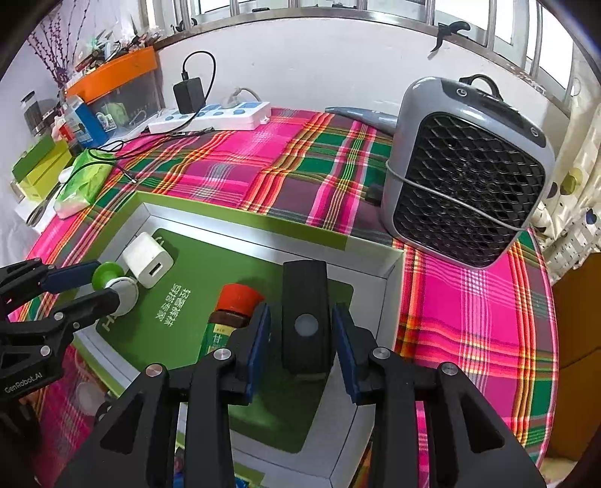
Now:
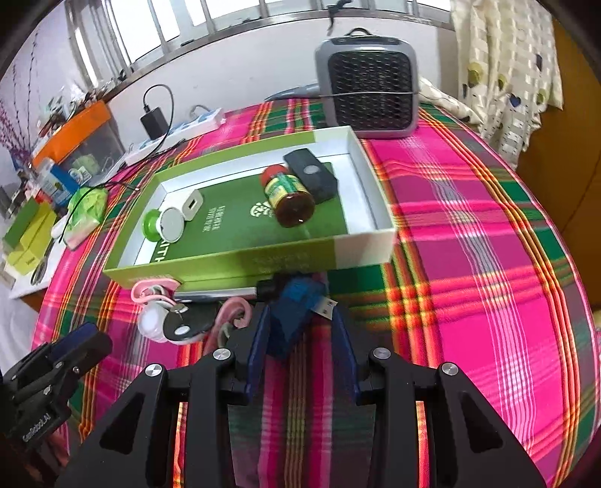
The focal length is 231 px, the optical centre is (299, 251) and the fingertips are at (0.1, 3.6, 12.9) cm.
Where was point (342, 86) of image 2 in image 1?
[428, 173]
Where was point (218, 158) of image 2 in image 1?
[209, 211]
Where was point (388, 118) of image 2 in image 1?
[466, 248]
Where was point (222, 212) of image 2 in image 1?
[184, 301]
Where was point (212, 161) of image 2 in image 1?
[201, 210]
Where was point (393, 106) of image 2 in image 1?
[483, 236]
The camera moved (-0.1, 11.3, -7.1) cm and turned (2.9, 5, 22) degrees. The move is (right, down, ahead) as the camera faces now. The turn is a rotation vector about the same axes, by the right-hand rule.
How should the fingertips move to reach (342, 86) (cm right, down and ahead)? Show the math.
Same point in image 1: (428, 173)
Lens distortion: too large to triangulate
Depth: about 19.9 cm
Right of the camera: about 4.7 cm
Down from the camera: about -17.9 cm
Offset = (right, down, depth) - fingertips = (4.7, -17.9, 19.9) - (0.1, 3.6, 12.9) = (4.6, -21.5, 7.0) cm
Is that point where the fingertips would close? no
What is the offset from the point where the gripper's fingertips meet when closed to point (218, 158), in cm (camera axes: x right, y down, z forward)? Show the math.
Same point in image 1: (209, 211)
Lens distortion: too large to triangulate
Depth: about 23.2 cm
Right of the camera: about -9.0 cm
Down from the camera: about -10.4 cm
Offset = (right, down, depth) - fingertips = (-9.0, -10.4, 23.2) - (0.1, 3.6, 12.9) = (-9.1, -14.0, 10.3) cm
Is that point where the fingertips would close? no
